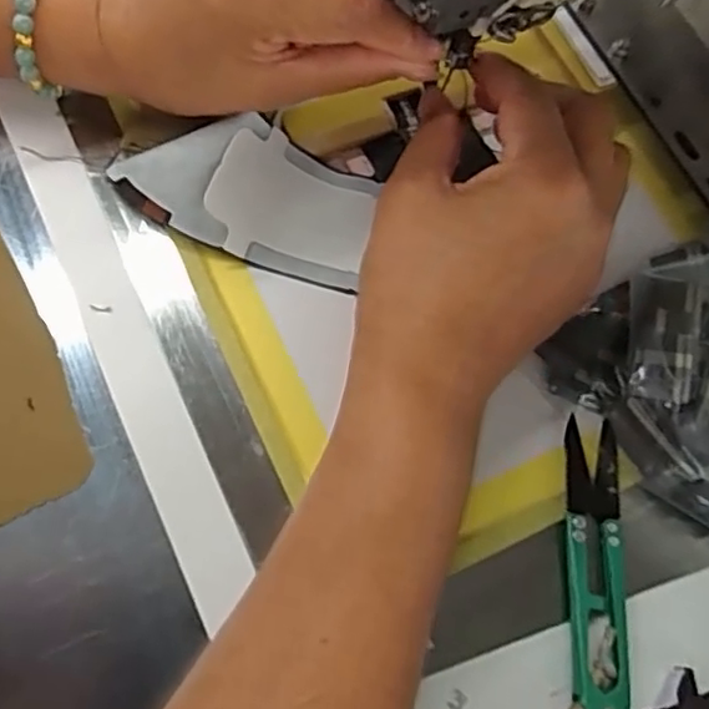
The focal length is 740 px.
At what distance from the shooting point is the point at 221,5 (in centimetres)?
22.8

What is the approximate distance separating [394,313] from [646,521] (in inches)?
5.46

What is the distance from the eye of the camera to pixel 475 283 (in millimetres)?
242

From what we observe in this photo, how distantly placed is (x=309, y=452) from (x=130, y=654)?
0.094 meters

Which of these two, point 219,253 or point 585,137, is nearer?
point 585,137

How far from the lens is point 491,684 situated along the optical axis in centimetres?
26.9

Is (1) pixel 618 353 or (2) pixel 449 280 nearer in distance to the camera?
(2) pixel 449 280

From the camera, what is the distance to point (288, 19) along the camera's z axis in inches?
9.10

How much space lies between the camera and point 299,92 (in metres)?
0.280

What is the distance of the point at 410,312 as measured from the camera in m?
0.246

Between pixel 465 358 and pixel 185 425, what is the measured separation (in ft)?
0.357

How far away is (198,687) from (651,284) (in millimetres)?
225

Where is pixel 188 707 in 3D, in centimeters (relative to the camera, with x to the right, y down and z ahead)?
(-4.7, 10.0, 20.8)

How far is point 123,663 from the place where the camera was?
249 mm

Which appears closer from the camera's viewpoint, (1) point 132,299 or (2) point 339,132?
(1) point 132,299

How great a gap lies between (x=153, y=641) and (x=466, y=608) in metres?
0.112

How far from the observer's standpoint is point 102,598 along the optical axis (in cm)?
25.5

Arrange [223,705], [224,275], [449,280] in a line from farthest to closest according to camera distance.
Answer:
1. [224,275]
2. [449,280]
3. [223,705]

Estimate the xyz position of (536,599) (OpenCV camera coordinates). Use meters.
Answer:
(0.066, 0.090, 0.283)

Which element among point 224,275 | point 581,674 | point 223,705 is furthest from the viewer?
point 224,275

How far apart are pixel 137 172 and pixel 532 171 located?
0.507ft

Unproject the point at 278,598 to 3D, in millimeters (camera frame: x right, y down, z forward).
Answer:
(-23, 71, 217)

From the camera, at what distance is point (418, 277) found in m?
0.247
